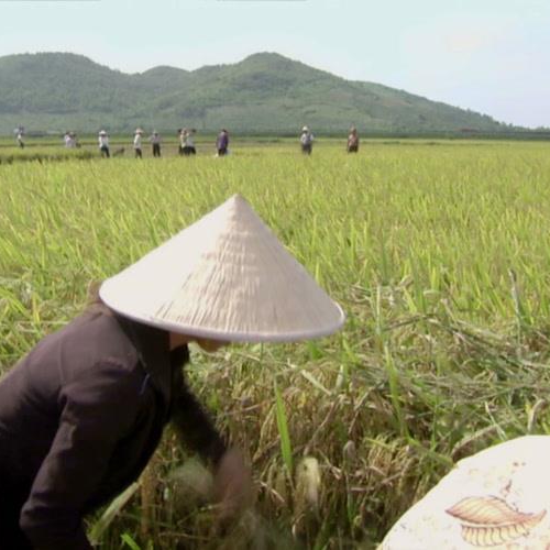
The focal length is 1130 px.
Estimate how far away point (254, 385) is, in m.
2.607
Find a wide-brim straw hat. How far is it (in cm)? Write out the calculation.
Position in the image: (226, 283)
Opposite edges: (109, 278), (338, 305)
Apparent size = √((338 - 109)² + (305 - 278)²) = 231 px
True size ≈ 40.0 cm
Distance = focal length × true size / apparent size = 1130 × 40.0 / 231 = 195.7 cm
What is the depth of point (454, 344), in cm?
261.7
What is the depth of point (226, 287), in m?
1.944
